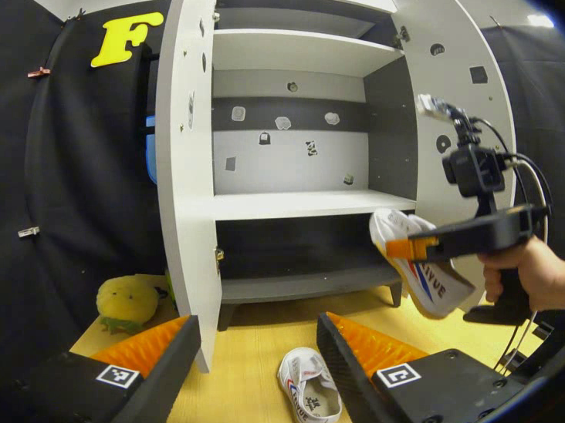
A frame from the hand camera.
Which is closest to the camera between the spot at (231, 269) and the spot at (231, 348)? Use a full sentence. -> Of the spot at (231, 269) and the spot at (231, 348), the shallower in depth is the spot at (231, 348).
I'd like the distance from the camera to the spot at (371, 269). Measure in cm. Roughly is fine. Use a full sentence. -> The spot at (371, 269) is at a depth of 59 cm.
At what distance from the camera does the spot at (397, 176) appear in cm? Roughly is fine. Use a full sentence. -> The camera is separated from the spot at (397, 176) by 62 cm.
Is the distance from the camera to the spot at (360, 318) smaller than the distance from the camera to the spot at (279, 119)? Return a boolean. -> true
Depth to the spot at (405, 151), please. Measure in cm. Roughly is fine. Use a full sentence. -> Along the camera's viewing axis, the spot at (405, 151) is 56 cm out.
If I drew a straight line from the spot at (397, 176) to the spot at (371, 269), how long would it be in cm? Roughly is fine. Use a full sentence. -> The direct distance between the spot at (397, 176) and the spot at (371, 269) works out to 29 cm.
